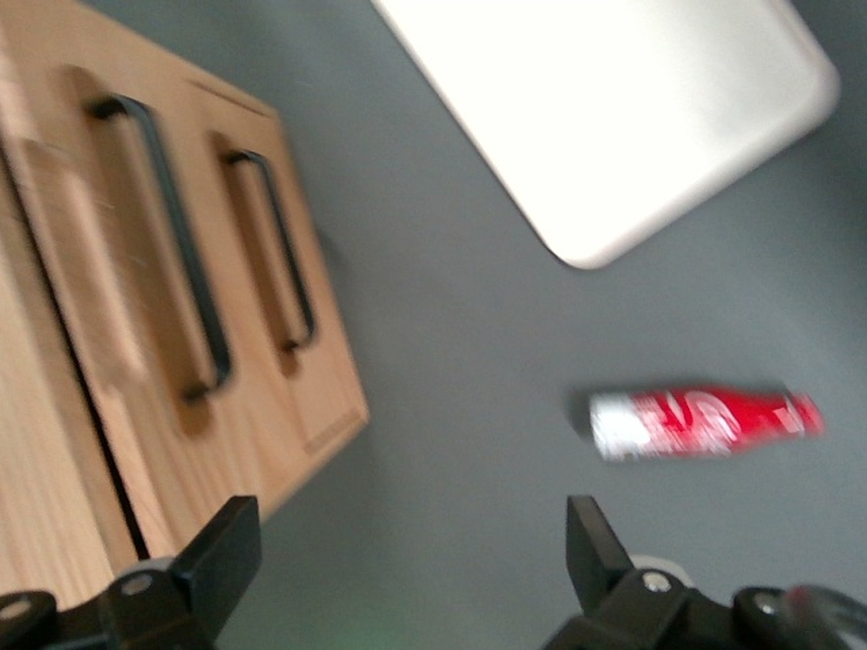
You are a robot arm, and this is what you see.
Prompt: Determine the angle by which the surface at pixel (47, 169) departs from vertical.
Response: about 12 deg

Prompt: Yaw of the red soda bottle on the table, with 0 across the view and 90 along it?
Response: about 5 deg

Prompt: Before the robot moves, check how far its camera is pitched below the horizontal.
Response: about 75 deg

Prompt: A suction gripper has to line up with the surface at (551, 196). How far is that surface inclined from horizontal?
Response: about 1 deg

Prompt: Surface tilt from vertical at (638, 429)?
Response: about 82 deg

